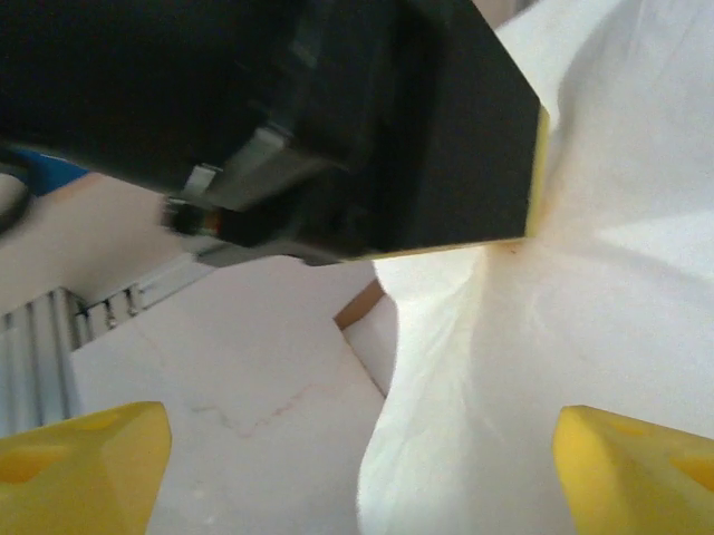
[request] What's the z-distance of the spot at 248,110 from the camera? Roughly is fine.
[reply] 6 cm
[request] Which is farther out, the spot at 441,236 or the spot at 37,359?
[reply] the spot at 37,359
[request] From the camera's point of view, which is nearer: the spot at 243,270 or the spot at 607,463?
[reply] the spot at 607,463
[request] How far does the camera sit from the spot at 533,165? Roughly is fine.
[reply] 11 cm
